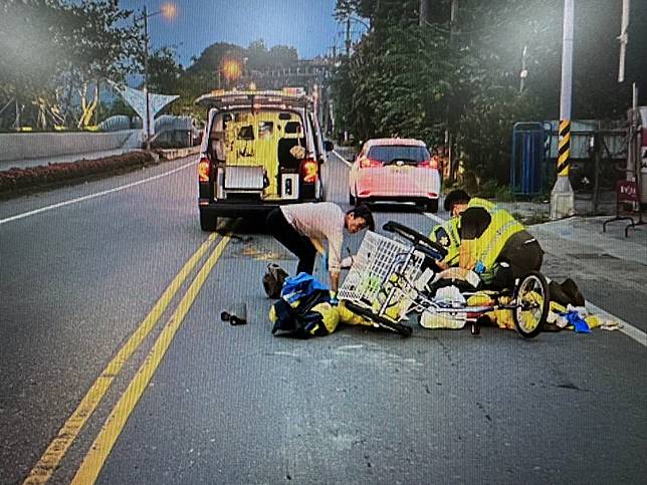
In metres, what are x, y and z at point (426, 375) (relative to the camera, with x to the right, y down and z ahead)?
(0.72, 0.92, 6.55)

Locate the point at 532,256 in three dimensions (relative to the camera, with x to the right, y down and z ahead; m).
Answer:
(1.84, 0.12, 8.27)

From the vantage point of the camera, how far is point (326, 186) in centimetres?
2666

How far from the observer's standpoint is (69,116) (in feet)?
192

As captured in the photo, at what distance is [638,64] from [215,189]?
9424 mm

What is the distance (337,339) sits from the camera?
758 cm

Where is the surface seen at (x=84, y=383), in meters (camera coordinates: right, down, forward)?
(-1.60, 0.95, 6.32)

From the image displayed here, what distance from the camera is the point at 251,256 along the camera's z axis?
12.4 metres

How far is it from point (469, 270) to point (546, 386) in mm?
2131

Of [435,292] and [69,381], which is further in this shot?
[435,292]

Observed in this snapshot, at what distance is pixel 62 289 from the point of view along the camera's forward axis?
32.3ft

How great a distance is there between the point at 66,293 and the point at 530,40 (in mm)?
18546

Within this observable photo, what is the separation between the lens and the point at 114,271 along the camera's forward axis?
36.3 ft

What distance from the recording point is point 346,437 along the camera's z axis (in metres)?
5.23

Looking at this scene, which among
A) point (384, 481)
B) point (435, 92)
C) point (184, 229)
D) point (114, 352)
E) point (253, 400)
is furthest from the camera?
point (435, 92)

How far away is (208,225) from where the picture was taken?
599 inches

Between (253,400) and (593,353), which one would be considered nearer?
(253,400)

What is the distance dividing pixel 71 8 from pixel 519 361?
46.6m

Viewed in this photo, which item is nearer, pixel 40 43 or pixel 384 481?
pixel 384 481

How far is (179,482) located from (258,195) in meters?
10.5

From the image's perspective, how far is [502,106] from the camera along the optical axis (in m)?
23.2

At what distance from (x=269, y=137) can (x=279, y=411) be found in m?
10.5

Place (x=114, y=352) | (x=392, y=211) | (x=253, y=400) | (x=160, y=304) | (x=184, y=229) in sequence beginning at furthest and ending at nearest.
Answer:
(x=392, y=211), (x=184, y=229), (x=160, y=304), (x=114, y=352), (x=253, y=400)
